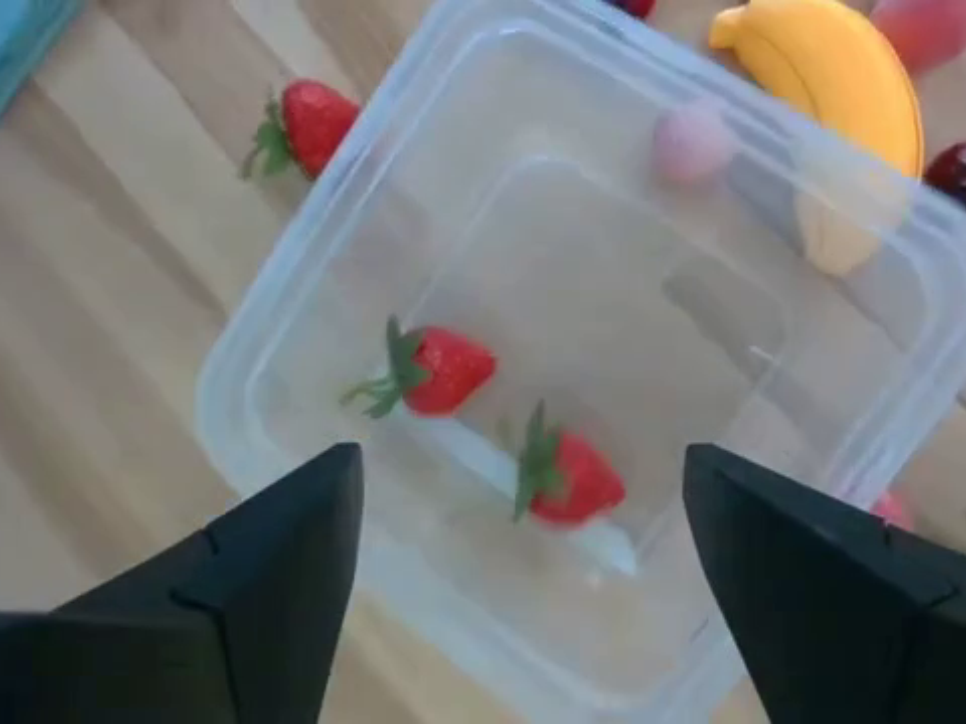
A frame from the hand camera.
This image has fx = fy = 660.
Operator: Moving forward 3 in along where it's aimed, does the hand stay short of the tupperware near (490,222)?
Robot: Yes
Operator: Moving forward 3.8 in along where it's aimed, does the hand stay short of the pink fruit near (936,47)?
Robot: Yes
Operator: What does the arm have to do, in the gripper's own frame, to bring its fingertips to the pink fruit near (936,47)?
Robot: Right 0.132 m, up 0.076 m, forward 0.130 m
